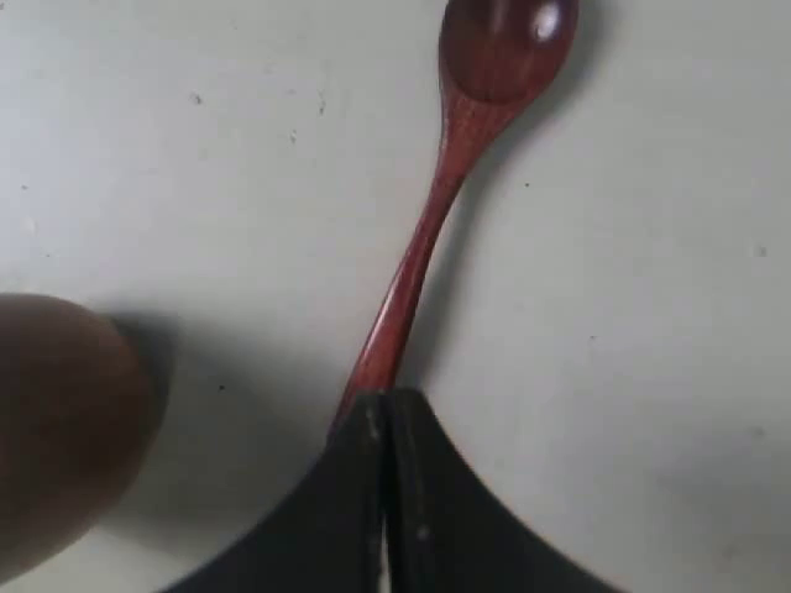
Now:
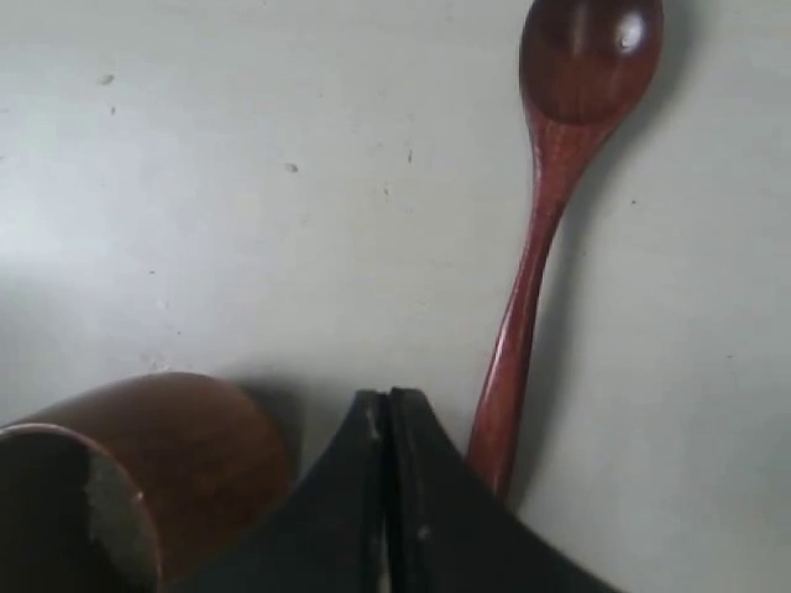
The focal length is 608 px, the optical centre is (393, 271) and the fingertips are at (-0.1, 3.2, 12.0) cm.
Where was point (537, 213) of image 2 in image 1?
[438, 181]
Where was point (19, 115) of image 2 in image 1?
out of view
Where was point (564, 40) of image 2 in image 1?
[485, 17]
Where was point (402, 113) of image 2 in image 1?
[320, 61]
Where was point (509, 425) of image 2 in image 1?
[384, 381]
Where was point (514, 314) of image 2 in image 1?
[404, 276]
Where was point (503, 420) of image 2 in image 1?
[379, 376]
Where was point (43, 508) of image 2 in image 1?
out of view
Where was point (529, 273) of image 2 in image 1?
[423, 239]
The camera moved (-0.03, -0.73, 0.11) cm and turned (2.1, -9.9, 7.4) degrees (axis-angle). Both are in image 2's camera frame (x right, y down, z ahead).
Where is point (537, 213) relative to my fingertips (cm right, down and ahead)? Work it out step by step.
Match in image 1: (438, 181)
Lens distortion: small
Corrected for the turn = (438, 181) rotated by (-2.1, 9.9, -7.4) degrees = (534, 190)
Disparity in y = 190 - 213 = -23 px
Pixels from centre = 190 - 271 = -81 px
Depth = (focal length * move down - pixels from centre * move ahead) / disparity = (608 * (-0.73) - (-81) * 0.11) / (-23) = (-443.84 - (-8.91)) / (-23) = -434.93 / (-23) = 18.9 cm
Right of the camera = (x - centre x) * depth / focal length = (537 - 393) * 18.9 / 608 = 4.5 cm
Down from the camera = (y - centre y) * depth / focal length = (213 - 271) * 18.9 / 608 = -1.8 cm
Offset = (right, down, depth) - fingertips = (4.5, -1.8, 18.9) - (-0.1, 3.2, 12.0) = (4.6, -5.0, 6.9) cm
Between the fingers? no
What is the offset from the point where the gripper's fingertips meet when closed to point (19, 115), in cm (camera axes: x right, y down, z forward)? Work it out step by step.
Match in image 1: out of view, so can't triangulate
Depth: about 24.4 cm
Right of the camera: about -14.8 cm
Down from the camera: about -6.2 cm
Offset = (right, down, depth) - fingertips = (-14.8, -6.2, 24.4) - (-0.1, 3.2, 12.0) = (-14.7, -9.4, 12.4) cm
Between the fingers? no
